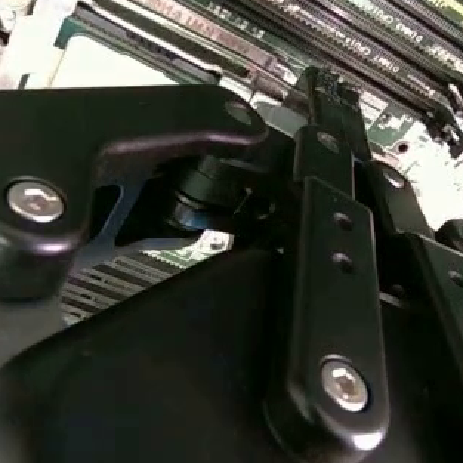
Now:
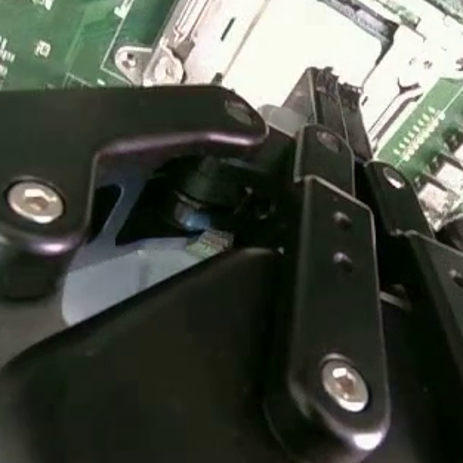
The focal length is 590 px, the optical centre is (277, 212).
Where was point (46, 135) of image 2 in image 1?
on the gripper
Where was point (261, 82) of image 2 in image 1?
hidden
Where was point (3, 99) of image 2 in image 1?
on the gripper
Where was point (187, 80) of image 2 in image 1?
out of view
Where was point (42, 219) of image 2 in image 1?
on the gripper
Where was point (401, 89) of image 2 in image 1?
hidden
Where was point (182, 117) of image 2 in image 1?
on the gripper
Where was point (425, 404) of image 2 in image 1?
on the gripper
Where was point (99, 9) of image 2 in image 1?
out of view
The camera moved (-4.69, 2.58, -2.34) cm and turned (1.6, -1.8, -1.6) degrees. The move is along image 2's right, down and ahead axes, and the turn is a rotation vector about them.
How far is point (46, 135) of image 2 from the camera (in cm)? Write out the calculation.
In image 1: it moves with the camera, so can't triangulate
Estimated depth ≈ 8.5 cm
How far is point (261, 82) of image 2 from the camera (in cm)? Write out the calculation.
In image 1: hidden, so can't triangulate
Estimated depth ≈ 19.0 cm
